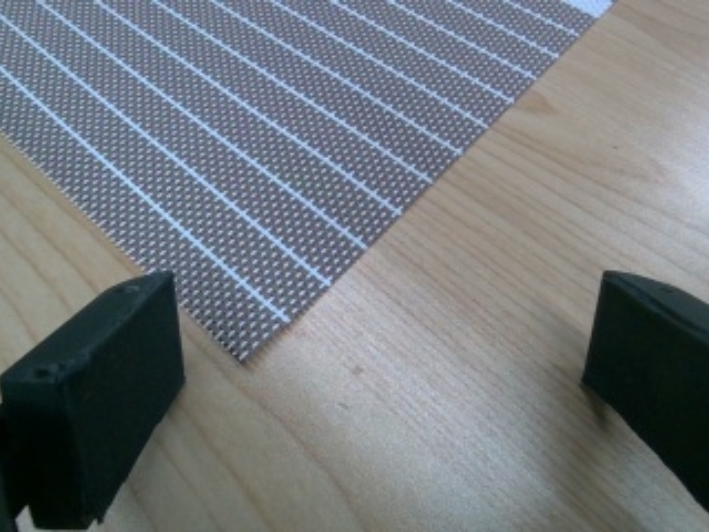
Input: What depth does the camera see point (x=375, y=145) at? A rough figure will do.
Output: 13 cm.
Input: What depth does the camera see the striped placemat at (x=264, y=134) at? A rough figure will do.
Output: 13 cm.
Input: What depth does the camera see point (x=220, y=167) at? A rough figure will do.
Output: 12 cm.
